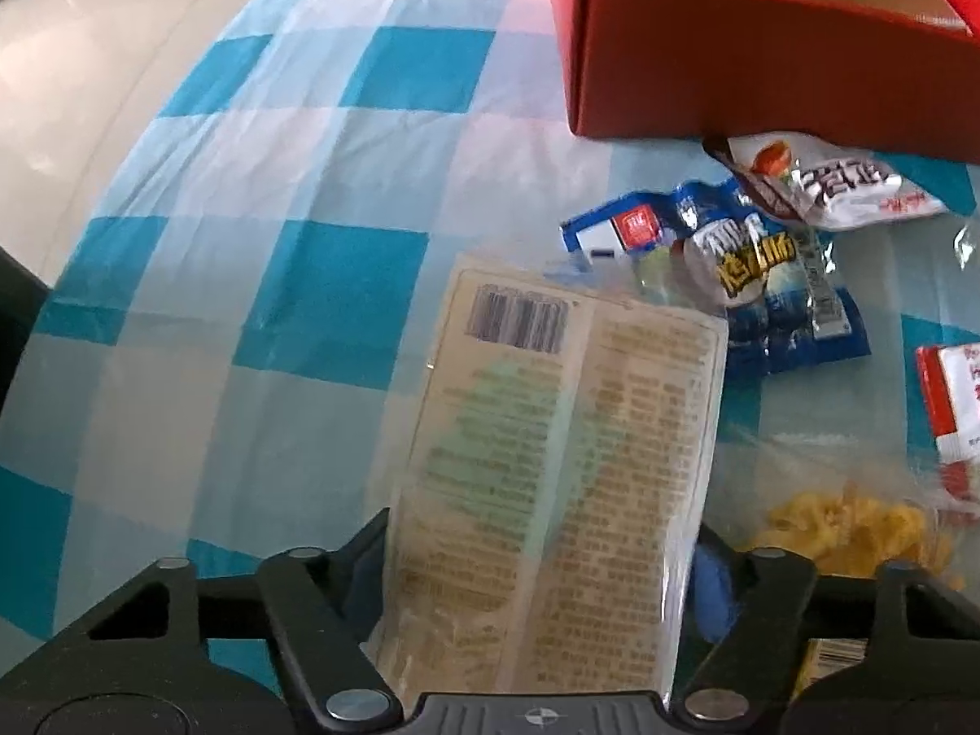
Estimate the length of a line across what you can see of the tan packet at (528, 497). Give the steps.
Real size ≈ 6.6 cm
Edge pixels: (401, 473), (697, 529)
Size in the image = √((697 − 401)² + (529 − 473)²) = 301 px
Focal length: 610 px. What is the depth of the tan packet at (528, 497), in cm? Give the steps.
Depth = focal length × real size / size in the image = 610 × 6.6 / 301 = 13.4 cm
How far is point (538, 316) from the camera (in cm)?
13.7
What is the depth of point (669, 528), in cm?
12.7
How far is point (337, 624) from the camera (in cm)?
7.7
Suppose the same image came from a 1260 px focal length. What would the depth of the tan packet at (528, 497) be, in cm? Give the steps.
Depth = focal length × real size / size in the image = 1260 × 6.6 / 301 = 27.6 cm
